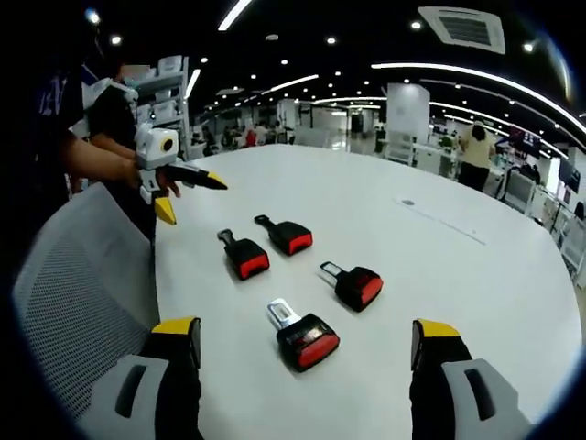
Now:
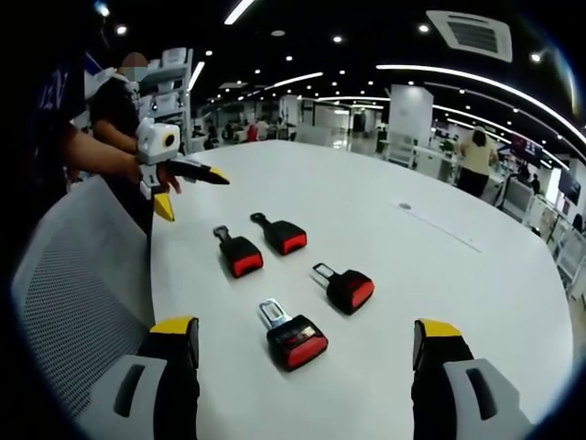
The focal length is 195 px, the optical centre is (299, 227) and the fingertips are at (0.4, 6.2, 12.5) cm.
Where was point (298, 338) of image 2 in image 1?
[309, 337]
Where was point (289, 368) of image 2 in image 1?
[301, 369]
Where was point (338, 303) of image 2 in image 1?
[347, 301]
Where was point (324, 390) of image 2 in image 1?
[336, 390]
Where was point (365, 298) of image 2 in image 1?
[374, 294]
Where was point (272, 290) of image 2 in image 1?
[279, 290]
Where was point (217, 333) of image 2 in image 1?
[225, 335]
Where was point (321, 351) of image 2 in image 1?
[333, 349]
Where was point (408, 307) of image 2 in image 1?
[416, 302]
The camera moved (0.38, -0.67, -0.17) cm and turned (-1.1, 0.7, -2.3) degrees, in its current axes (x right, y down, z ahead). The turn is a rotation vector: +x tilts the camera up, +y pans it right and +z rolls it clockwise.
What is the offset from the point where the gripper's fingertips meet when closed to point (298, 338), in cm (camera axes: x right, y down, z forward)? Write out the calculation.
Match in image 1: (309, 337)
Lens distortion: too large to triangulate
Depth by eye ≈ 16.3 cm
Right of the camera ≈ -0.1 cm
Down from the camera ≈ 10.4 cm
Offset = (right, down, depth) - fingertips = (-0.1, 10.4, 16.3) - (0.4, 6.2, 12.5) = (-0.5, 4.2, 3.8) cm
Between the fingers? no
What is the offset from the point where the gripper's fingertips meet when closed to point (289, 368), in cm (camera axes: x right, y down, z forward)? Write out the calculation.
Match in image 1: (301, 369)
Lens distortion: too large to triangulate
Depth by eye ≈ 15.4 cm
Right of the camera ≈ -1.0 cm
Down from the camera ≈ 13.8 cm
Offset = (right, down, depth) - fingertips = (-1.0, 13.8, 15.4) - (0.4, 6.2, 12.5) = (-1.4, 7.6, 2.9) cm
Between the fingers? no
